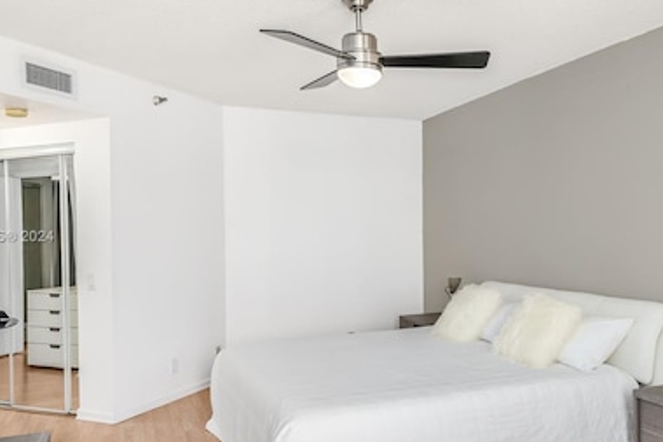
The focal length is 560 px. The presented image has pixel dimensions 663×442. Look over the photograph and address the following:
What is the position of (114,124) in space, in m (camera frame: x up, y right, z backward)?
(0.70, -1.59, -4.35)

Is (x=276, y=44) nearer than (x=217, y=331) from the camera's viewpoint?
Yes

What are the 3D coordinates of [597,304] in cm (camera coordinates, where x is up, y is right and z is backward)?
(-53, 168, -336)

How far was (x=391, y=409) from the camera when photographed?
8.16 feet

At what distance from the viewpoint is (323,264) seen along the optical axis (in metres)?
5.66

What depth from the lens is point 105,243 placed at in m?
4.37

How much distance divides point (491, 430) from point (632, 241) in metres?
1.64

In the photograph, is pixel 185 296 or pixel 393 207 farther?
pixel 393 207

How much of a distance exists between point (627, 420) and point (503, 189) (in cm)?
228

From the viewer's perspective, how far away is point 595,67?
3.64 m

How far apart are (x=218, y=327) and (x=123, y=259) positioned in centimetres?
123

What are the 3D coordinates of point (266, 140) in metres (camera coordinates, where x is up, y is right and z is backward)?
(0.76, -0.61, -5.46)

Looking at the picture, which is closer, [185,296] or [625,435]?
[625,435]

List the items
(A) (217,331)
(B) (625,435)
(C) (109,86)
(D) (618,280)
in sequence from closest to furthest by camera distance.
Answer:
(B) (625,435) → (D) (618,280) → (C) (109,86) → (A) (217,331)

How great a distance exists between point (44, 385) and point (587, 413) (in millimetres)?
4344

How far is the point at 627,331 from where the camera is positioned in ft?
9.91

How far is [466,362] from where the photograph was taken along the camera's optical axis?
3.21 meters

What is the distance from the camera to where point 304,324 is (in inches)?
219

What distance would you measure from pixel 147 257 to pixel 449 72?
277cm

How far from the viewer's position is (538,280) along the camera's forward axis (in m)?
4.21

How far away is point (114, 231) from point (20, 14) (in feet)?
5.29

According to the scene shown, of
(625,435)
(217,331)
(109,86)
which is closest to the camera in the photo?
(625,435)

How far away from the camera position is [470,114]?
5.12 meters
